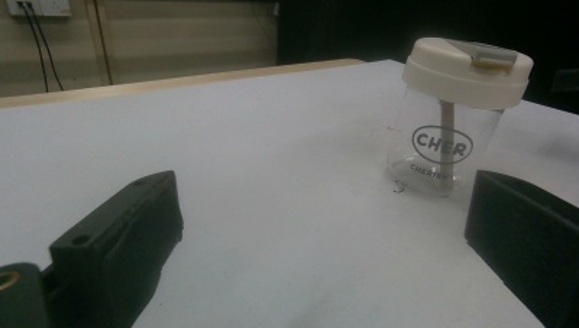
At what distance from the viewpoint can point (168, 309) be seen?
0.518ft

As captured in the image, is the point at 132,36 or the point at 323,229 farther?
the point at 132,36

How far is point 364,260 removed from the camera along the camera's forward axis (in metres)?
0.199

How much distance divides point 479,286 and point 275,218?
135mm

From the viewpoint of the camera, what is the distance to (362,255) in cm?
20.2

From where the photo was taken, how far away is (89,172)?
24.9 cm

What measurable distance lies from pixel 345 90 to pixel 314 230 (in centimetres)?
32.2

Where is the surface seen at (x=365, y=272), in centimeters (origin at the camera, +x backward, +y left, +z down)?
(-19.0, -4.6, 6.6)

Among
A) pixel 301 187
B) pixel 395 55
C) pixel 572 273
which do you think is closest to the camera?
pixel 572 273

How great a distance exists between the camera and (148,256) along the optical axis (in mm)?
73

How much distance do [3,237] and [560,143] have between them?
559 mm

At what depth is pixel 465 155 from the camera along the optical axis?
0.794 ft

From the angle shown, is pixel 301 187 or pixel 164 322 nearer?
pixel 164 322

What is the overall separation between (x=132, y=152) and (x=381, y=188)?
0.728 ft

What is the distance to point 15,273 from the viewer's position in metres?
0.050

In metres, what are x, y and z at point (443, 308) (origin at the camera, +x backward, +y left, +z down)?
(-0.175, -0.086, 0.081)

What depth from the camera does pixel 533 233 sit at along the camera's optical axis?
69mm

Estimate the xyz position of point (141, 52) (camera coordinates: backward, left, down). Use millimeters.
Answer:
(-1416, 670, -504)

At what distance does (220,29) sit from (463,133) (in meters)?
1.628

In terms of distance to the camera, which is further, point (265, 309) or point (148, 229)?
point (265, 309)

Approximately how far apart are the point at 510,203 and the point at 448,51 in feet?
0.567

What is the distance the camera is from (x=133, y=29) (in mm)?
1349

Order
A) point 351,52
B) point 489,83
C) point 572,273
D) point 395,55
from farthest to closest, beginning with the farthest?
point 351,52
point 395,55
point 489,83
point 572,273
